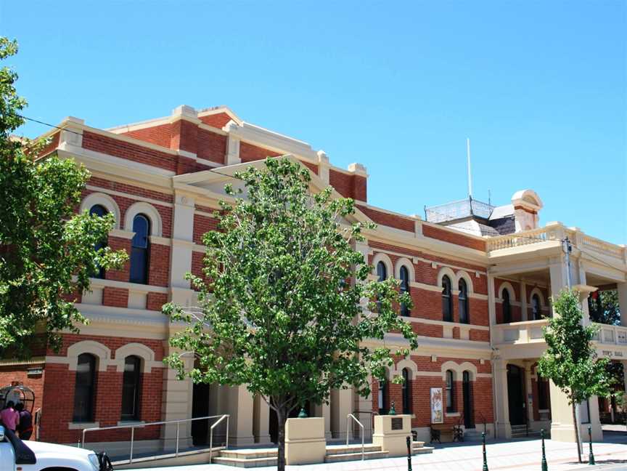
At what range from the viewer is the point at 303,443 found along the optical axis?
18812mm

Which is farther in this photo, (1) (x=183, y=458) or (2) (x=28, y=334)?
(1) (x=183, y=458)

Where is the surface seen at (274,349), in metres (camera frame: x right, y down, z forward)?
(-0.71, 2.09, 12.65)

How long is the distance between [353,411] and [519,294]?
40.1ft

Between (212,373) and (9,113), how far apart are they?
644 centimetres

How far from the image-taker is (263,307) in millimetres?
12688

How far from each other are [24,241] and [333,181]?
13622mm

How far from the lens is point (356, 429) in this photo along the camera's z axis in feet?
79.2

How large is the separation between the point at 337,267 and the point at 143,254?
8.16 metres

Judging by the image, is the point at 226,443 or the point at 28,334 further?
the point at 226,443

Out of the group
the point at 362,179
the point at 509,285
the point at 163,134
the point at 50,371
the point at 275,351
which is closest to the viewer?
the point at 275,351

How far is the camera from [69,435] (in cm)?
1722

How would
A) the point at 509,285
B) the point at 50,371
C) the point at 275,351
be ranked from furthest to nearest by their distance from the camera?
the point at 509,285
the point at 50,371
the point at 275,351

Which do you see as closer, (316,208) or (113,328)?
(316,208)

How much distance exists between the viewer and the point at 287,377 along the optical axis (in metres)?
12.1

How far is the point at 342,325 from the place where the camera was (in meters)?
13.3

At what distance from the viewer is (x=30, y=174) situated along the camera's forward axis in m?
13.9

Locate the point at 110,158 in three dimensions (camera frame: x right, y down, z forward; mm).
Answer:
(-5617, -2140, 19188)

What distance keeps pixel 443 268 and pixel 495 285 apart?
12.2 ft

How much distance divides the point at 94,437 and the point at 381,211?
13749 mm

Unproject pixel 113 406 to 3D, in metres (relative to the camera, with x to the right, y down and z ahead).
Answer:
(-5.23, 4.47, 18.14)

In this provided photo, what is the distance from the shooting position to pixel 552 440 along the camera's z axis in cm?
2739

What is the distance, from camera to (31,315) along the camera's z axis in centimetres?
1398
